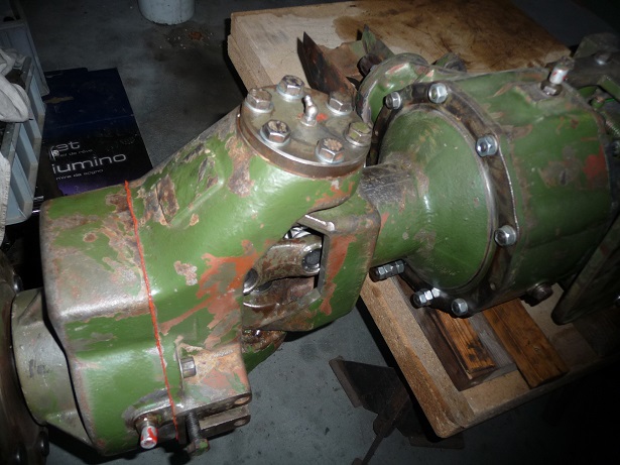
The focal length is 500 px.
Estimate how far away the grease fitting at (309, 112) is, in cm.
38.6
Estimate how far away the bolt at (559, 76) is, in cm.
51.4
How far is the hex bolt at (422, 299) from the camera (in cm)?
61.9
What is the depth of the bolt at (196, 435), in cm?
43.8
